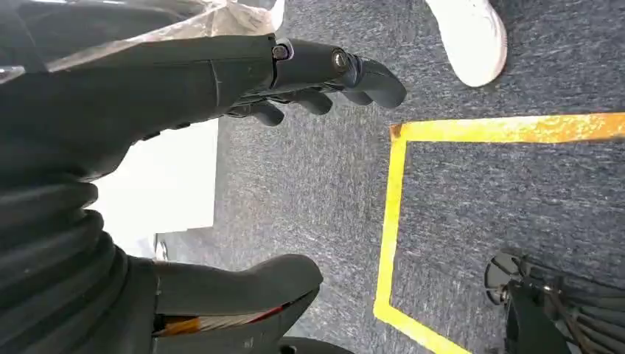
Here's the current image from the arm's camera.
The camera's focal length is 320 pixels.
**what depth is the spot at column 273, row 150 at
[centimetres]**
140.2

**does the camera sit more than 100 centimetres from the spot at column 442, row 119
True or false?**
false

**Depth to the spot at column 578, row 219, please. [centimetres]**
53.0

